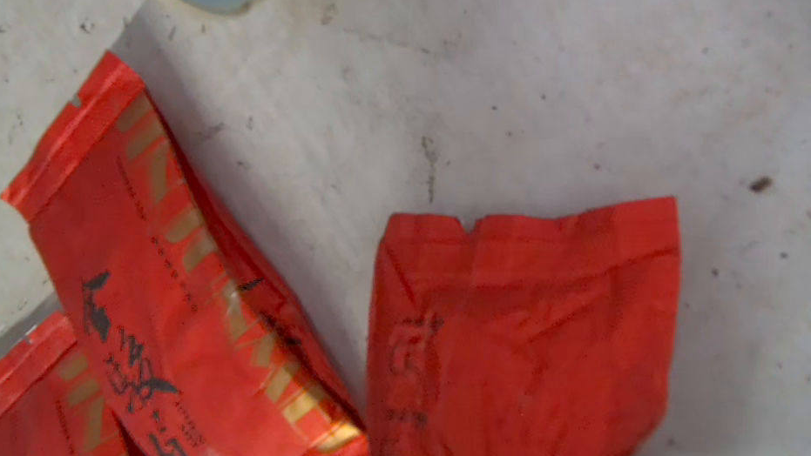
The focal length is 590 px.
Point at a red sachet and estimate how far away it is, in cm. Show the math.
Pixel: (521, 329)
Opposite edges: (374, 453), (631, 453)
Span in the image = 631 − 374 = 257 px
True span ≈ 4.0 cm
Distance from the camera = focal length × true span ÷ span in the image = 590 × 4.0 ÷ 257 = 9.2 cm
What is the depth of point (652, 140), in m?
0.101
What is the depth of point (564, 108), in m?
0.105
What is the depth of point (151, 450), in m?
0.136
